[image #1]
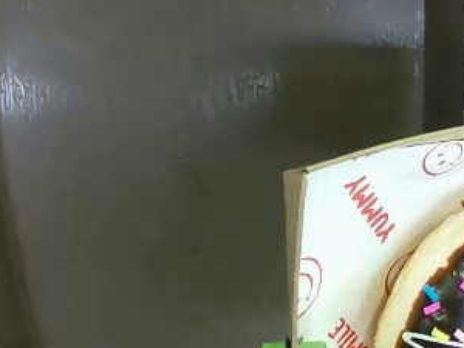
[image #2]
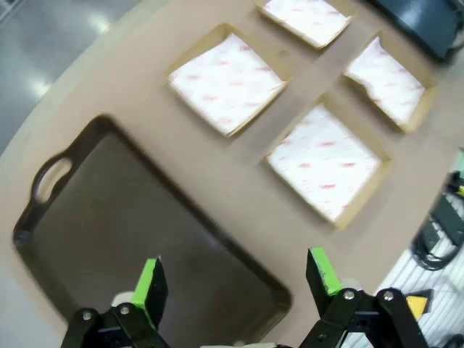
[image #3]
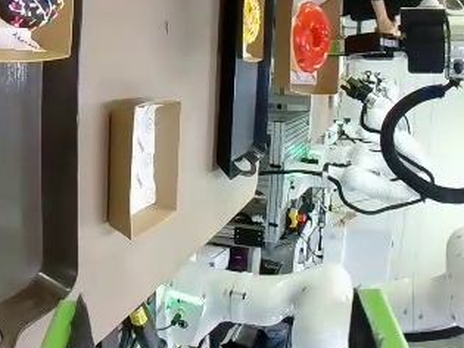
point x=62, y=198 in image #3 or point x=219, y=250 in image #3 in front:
point x=62, y=198 in image #3
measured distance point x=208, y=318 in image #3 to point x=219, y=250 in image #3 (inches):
66.4
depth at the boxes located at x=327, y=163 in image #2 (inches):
14.2
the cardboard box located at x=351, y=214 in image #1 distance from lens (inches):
5.4
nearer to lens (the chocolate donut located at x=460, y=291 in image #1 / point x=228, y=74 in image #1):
chocolate donut located at x=460, y=291 in image #1
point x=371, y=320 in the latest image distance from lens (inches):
4.9
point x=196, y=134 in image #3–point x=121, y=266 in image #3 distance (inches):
10.7
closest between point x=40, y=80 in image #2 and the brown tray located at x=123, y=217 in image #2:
brown tray located at x=123, y=217 in image #2
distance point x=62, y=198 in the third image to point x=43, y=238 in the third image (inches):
1.6
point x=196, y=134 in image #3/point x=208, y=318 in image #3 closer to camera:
point x=196, y=134 in image #3
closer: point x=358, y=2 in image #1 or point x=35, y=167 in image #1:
point x=358, y=2 in image #1
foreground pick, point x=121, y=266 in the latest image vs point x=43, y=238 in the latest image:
point x=43, y=238 in the latest image
